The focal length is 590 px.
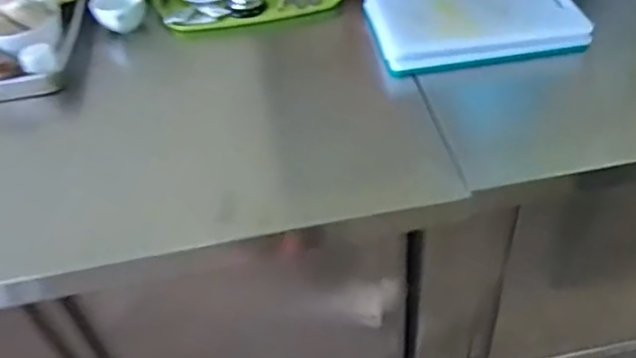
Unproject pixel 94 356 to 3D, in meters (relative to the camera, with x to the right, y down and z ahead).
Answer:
(-0.356, 0.281, 0.975)

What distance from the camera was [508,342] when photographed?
1.218m

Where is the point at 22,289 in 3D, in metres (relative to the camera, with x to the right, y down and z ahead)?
(-0.385, 0.143, 0.798)

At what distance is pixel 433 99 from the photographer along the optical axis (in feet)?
3.320

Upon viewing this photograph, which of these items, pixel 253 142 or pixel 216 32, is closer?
pixel 216 32

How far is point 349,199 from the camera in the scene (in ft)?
4.692

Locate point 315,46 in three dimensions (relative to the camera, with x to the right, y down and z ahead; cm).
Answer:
(-0.3, -28.1, 122.8)

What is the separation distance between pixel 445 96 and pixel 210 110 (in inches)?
23.05

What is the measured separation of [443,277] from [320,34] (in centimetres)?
56.8

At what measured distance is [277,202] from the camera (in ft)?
5.072

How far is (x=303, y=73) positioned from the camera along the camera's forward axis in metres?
1.289

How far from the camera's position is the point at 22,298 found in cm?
80.3

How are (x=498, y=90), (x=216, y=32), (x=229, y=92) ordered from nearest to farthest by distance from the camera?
(x=498, y=90) → (x=216, y=32) → (x=229, y=92)

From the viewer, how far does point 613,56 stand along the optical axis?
1.129 metres

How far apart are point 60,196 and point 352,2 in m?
0.861

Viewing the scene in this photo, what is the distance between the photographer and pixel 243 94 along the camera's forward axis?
134.0 cm

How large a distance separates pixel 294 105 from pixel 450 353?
0.631 m

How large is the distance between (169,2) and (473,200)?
70.2cm

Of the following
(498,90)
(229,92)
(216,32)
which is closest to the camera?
(498,90)

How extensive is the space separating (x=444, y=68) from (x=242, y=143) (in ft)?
2.029

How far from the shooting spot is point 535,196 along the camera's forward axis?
33.55 inches

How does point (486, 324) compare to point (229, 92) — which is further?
point (229, 92)
